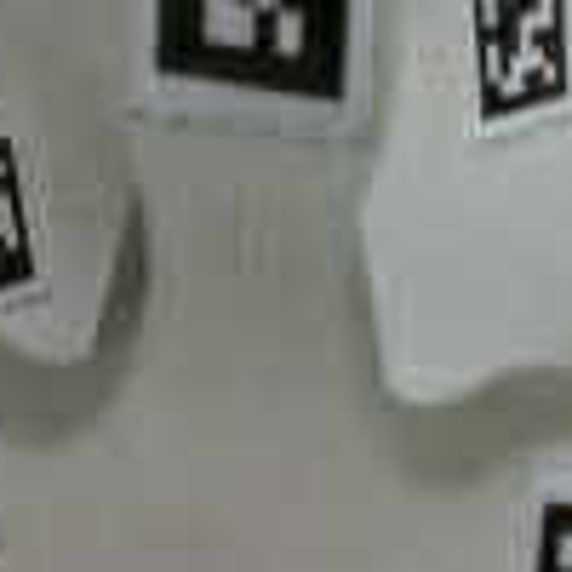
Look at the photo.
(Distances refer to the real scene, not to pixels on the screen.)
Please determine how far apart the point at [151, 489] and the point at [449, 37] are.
4.7 in
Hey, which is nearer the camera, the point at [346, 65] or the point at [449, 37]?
the point at [346, 65]
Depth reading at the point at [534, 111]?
8.1 in
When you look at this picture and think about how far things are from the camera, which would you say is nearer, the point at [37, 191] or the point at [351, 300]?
the point at [351, 300]
